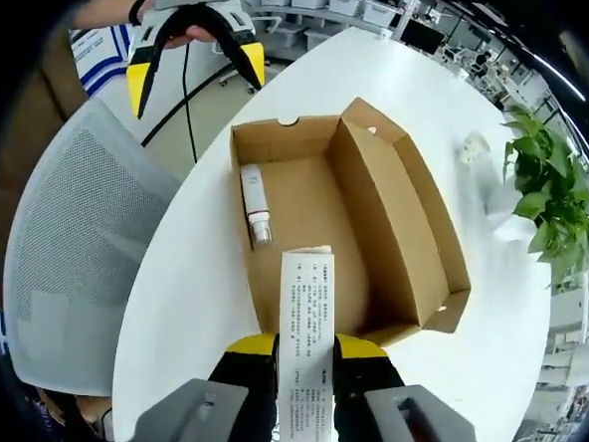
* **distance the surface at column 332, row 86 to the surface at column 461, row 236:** 45.7 cm
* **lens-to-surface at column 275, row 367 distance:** 7.8 cm
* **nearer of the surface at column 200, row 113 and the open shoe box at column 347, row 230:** the open shoe box at column 347, row 230
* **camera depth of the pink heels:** can't see any pink heels
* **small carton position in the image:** column 306, row 339
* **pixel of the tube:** column 254, row 204
